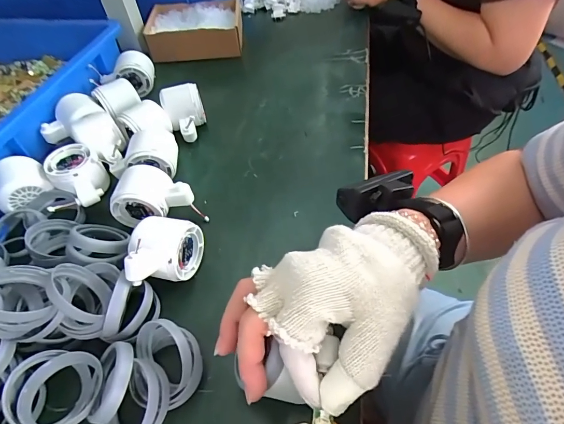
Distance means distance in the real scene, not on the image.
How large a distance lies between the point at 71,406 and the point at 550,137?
456 mm

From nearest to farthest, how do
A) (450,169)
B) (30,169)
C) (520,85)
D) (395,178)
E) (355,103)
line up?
(395,178), (30,169), (355,103), (520,85), (450,169)

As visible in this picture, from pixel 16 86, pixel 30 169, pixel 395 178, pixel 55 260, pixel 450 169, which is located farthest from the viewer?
pixel 450 169

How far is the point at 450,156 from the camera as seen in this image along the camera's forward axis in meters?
1.017

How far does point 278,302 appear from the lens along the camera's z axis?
23.5 cm

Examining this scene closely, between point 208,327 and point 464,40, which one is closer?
point 208,327

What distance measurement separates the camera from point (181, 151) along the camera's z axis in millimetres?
498

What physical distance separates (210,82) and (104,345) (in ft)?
1.601

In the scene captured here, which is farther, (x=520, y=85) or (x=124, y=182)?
(x=520, y=85)

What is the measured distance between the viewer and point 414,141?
2.897 ft

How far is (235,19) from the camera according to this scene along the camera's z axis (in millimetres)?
755

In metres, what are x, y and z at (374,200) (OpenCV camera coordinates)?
(0.076, -0.009, 0.298)

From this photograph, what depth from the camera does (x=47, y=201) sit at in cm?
44.0

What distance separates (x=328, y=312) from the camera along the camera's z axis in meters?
0.217

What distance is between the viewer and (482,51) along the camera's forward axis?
2.310 ft

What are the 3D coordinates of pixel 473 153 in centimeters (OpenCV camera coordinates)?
(59.7, -18.3, 111.5)

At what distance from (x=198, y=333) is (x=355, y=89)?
0.430 m

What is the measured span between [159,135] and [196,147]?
0.058m

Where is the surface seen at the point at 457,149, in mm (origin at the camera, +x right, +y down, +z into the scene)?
(492, -175, 1000)

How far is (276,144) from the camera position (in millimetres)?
497

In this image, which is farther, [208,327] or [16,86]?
[16,86]

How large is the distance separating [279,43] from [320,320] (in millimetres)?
661

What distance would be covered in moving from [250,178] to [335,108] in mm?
180
